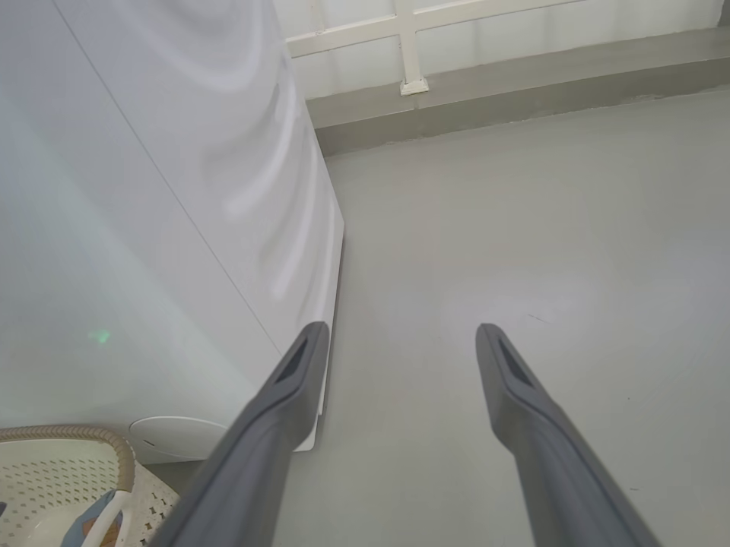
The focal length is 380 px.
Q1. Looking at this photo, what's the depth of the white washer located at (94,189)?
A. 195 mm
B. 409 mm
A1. A

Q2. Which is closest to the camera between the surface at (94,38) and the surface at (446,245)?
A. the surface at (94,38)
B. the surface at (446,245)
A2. A

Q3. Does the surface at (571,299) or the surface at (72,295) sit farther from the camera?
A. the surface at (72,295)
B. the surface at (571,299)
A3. B

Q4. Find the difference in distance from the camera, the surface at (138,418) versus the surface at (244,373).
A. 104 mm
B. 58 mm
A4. B

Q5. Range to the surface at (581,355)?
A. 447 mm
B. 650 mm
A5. A

